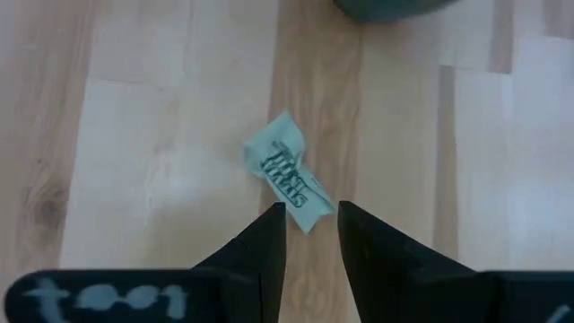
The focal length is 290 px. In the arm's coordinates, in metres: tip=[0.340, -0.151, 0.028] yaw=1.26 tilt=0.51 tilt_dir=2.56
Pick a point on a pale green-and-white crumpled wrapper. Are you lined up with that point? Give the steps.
Pale green-and-white crumpled wrapper: pixel (285, 170)
Going straight down, the gripper lands at: (302, 213)
Gap right in the picture ≈ -0.008 m
Gap up in the picture ≈ 0.021 m
Picture right, in the arm's axes = (cos(yaw), sin(yaw)) = (cos(1.26), sin(1.26)) = (0.306, 0.952)
Picture up, in the arm's axes = (-sin(yaw), cos(yaw)) = (-0.952, 0.306)
Move = gap right × picture right + gap up × picture up = -0.008 × (0.306, 0.952) + 0.021 × (-0.952, 0.306) = (-0.022, -0.001) m
Goal = tip + move = (0.340, -0.151) + (-0.022, -0.001) = (0.318, -0.152) m
Distance to move = √((-0.022)² + (-0.001)²) = 0.022 m
Lined up (within 0.02 m)? 0.022 ≥ 0.02, so no
